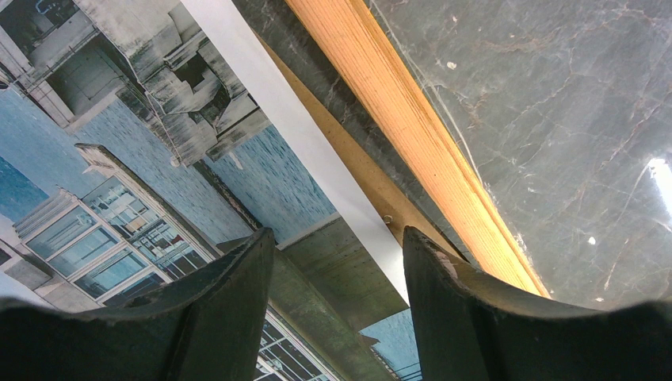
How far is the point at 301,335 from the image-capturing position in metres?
0.179

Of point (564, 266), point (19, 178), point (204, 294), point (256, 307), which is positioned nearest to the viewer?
point (204, 294)

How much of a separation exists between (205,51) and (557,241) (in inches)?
6.94

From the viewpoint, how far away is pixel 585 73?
0.432 feet

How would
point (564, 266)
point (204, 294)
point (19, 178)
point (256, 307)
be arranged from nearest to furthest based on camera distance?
1. point (204, 294)
2. point (256, 307)
3. point (19, 178)
4. point (564, 266)

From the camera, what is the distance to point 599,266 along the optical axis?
175 millimetres

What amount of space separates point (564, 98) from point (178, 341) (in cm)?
15.4

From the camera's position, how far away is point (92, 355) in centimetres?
4.5

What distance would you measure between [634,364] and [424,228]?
4.70 inches

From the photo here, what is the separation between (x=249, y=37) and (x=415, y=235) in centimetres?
9.2

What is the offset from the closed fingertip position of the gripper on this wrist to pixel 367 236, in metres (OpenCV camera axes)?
(0.014, 0.002, 0.005)

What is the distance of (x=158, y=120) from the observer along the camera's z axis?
5.01 inches

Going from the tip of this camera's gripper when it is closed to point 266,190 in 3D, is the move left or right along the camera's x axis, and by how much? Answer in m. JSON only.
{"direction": "left", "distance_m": 0.029}

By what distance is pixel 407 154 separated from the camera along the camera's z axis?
125 millimetres

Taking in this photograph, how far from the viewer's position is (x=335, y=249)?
6.17 inches

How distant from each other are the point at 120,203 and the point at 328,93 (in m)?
0.097

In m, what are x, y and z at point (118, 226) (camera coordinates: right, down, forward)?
(-0.095, 0.015, 0.146)

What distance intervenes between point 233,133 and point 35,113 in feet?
0.233

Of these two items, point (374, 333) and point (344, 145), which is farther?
point (374, 333)

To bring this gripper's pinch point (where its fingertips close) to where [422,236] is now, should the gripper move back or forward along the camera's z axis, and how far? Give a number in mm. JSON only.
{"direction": "back", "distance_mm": 22}

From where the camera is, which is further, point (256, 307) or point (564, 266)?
point (564, 266)

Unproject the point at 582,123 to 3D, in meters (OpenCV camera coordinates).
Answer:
(0.100, -0.028, 0.141)

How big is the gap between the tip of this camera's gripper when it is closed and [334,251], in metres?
0.012

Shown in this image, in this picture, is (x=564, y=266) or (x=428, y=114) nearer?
(x=428, y=114)

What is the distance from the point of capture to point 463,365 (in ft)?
0.248

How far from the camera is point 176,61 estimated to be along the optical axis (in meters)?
0.119

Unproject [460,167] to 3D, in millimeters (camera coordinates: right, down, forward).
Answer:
(45, -9, 129)
